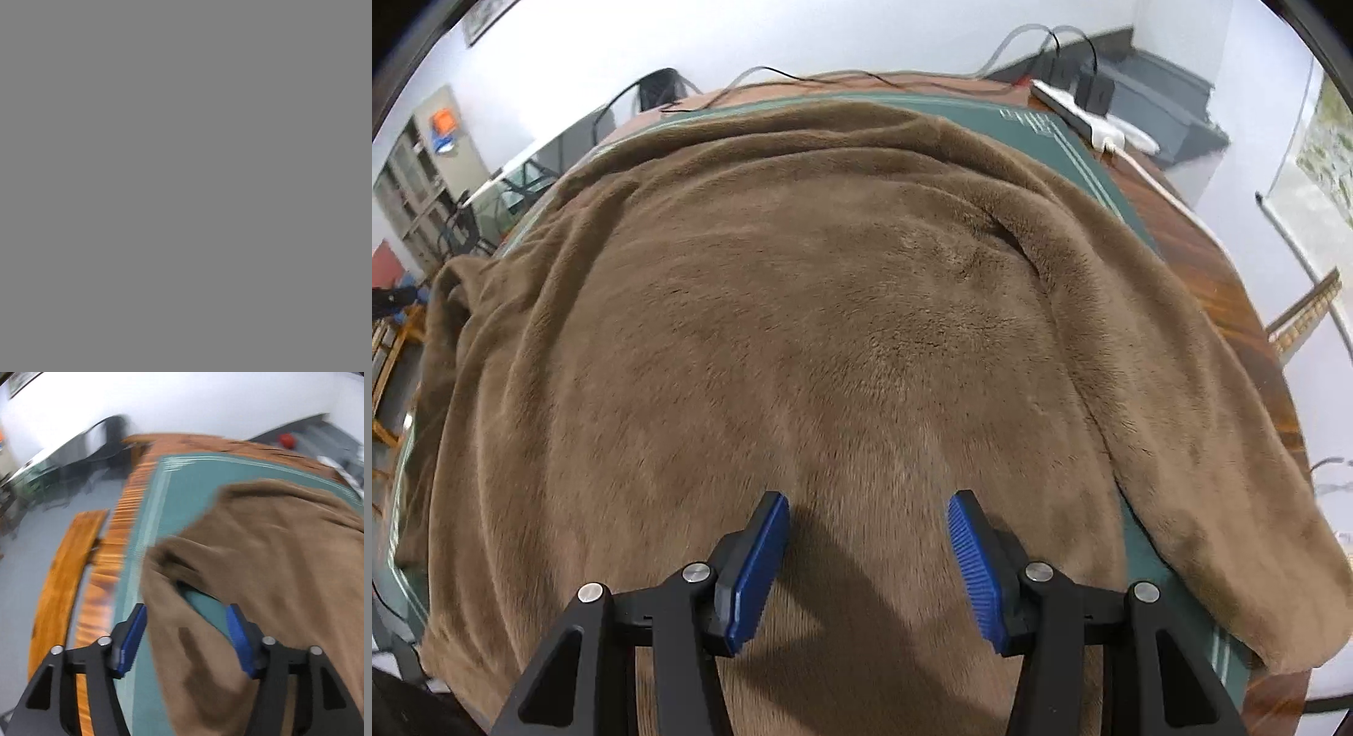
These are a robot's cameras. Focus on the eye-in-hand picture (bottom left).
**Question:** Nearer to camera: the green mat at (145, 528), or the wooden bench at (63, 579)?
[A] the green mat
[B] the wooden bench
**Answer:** A

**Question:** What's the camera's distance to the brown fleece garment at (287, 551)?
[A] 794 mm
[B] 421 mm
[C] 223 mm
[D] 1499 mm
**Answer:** C

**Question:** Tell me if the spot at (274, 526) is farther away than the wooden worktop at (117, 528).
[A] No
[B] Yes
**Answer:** A

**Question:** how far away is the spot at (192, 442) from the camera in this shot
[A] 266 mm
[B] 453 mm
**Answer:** B

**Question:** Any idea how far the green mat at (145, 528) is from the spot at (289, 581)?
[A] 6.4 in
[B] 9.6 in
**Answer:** B

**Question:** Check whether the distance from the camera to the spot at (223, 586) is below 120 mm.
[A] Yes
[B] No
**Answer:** B

